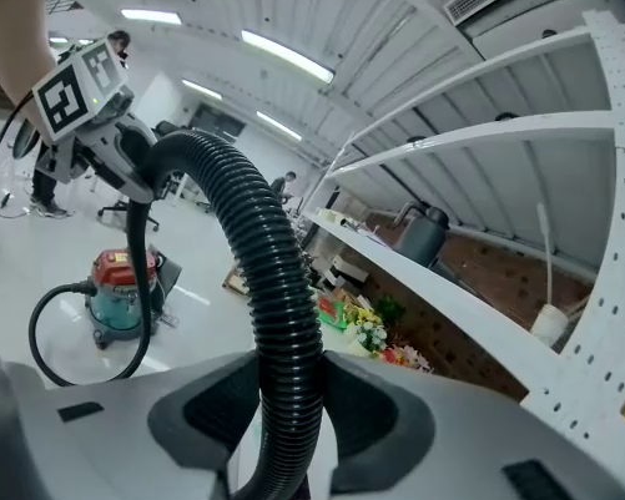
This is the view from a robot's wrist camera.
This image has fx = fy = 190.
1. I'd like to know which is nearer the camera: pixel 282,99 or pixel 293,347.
pixel 293,347
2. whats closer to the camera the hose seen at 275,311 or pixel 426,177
hose seen at 275,311
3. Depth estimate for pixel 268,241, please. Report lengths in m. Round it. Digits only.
0.10
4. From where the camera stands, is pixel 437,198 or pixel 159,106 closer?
pixel 437,198
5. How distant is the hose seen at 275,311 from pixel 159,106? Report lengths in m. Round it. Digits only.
5.84
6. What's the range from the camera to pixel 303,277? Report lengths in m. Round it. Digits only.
0.10
